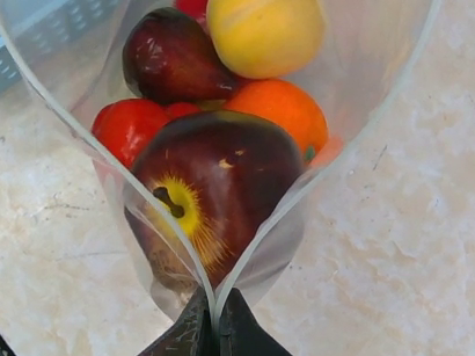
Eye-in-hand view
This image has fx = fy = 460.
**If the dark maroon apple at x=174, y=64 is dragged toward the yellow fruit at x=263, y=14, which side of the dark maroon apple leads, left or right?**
right

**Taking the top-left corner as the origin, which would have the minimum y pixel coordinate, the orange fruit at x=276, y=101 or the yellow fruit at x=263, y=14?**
the yellow fruit

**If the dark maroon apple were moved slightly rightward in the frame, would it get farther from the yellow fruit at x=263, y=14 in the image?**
no

